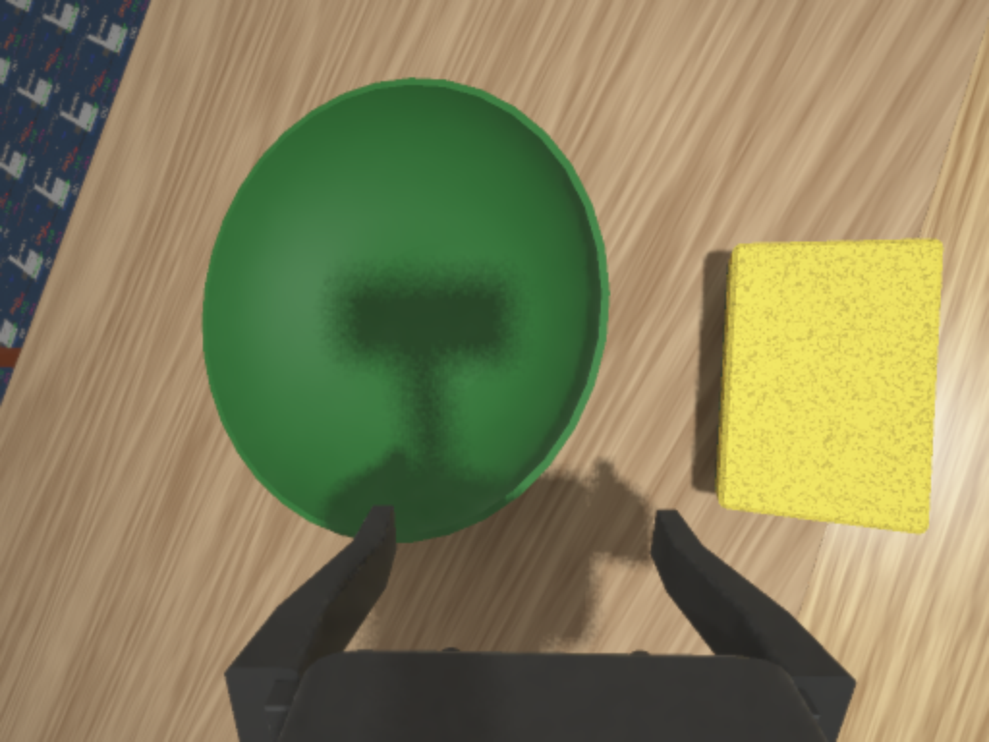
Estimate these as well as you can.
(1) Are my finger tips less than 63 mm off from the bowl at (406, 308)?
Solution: no
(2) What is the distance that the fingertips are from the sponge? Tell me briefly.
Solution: 122 mm in a straight line.
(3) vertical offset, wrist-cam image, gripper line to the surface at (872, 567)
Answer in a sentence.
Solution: Moving 40 mm down aligns it.
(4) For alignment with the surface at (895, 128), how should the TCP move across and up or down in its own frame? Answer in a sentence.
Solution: Go 148 mm to the right and 120 mm up.
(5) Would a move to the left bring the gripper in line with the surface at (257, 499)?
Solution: yes
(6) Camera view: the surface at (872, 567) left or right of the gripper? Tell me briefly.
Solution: Right, as far as I can tell.
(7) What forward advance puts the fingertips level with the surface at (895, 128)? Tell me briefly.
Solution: Close to 93 mm.
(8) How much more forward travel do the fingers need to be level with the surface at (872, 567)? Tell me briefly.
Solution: Estimated 31 mm.
